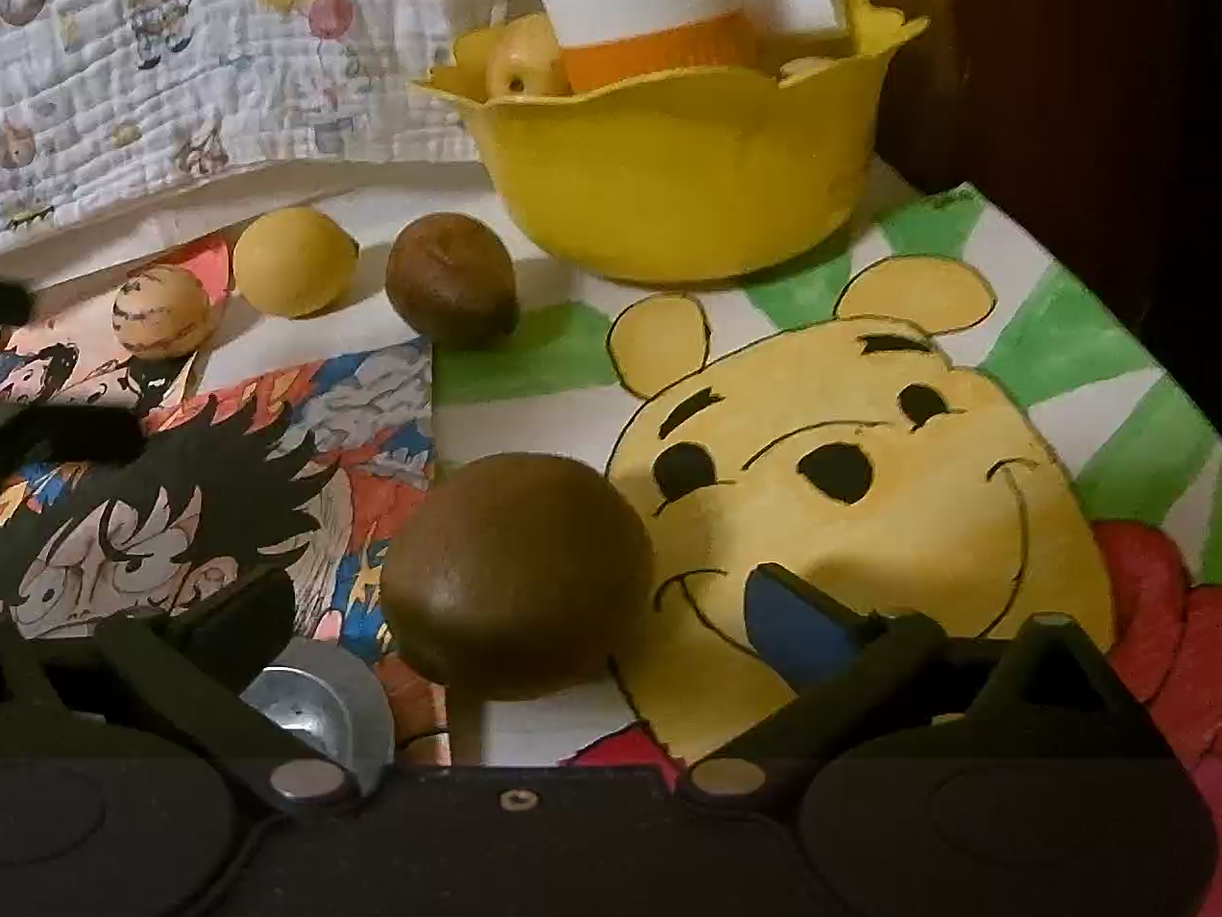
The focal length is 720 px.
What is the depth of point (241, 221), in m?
0.415
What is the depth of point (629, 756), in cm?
14.8
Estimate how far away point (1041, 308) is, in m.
0.216
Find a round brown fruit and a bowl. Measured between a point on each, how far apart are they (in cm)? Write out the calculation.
Round brown fruit: pixel (519, 575), depth ≈ 14.8 cm
Bowl: pixel (705, 171), depth ≈ 23.3 cm
Difference across the image ≈ 13.1 cm
Depth difference = 23.3 − 14.8 = 8.5 cm
Straight-line distance = √(difference across the image² + depth difference²) = √(13.1² + 8.5²) = 15.6 cm
